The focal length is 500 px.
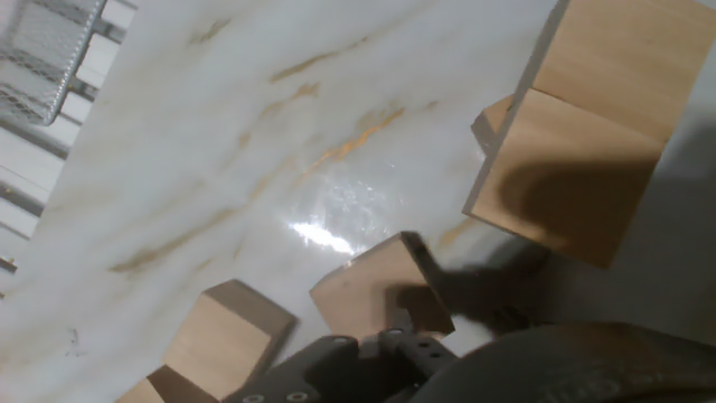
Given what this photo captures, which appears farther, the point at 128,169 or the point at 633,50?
the point at 128,169

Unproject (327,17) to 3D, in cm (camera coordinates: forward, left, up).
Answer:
(33.9, 2.5, 12.4)

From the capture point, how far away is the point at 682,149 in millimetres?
318

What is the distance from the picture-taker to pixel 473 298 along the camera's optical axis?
330 millimetres

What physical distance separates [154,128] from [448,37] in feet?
0.68

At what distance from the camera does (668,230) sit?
31.9 cm

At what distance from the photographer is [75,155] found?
0.36 meters

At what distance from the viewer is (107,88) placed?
35.4 centimetres

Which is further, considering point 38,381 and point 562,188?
point 38,381

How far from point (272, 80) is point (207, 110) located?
4.9 centimetres

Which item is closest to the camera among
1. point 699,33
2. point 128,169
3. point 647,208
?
point 699,33

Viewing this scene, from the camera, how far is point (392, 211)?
13.20 inches

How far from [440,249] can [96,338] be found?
246 millimetres

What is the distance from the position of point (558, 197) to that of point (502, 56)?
0.15 metres

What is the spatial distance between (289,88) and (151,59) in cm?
9.9

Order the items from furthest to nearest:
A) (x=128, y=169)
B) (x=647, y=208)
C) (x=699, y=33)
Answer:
(x=128, y=169), (x=647, y=208), (x=699, y=33)

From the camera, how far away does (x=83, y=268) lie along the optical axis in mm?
355

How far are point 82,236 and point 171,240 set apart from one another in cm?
6.5

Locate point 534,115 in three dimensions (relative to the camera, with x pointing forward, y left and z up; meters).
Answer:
(0.213, -0.071, 0.037)

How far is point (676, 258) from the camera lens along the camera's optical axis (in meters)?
0.32

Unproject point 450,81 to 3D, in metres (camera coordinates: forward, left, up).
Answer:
(0.332, -0.056, 0.080)

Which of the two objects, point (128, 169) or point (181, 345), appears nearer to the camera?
point (181, 345)

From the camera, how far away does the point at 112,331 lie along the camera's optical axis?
0.35 m
